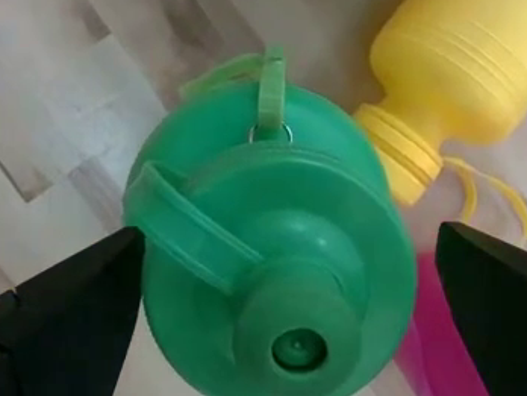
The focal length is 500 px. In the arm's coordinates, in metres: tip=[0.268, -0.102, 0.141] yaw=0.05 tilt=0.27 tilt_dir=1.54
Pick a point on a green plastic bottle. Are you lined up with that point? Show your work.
Green plastic bottle: at (280, 275)
Where the gripper would land: (305, 253)
Gap right in the image ≈ -0.007 m
Gap up in the image ≈ 0.004 m
Image right, in the arm's axes = (cos(yaw), sin(yaw)) = (cos(0.05), sin(0.05)) = (0.999, 0.050)
Image up, in the arm's axes = (-sin(yaw), cos(yaw)) = (-0.050, 0.999)
Move = gap right · image right + gap up · image up = -0.007 · (0.999, 0.050) + 0.004 · (-0.050, 0.999) = (-0.007, 0.004) m
New position = tip + move = (0.268, -0.102) + (-0.007, 0.004) = (0.261, -0.098) m
Distance to move = √((-0.007)² + 0.004²) = 0.008 m
Lined up (within 0.02 m)? 0.008 < 0.02, so yes
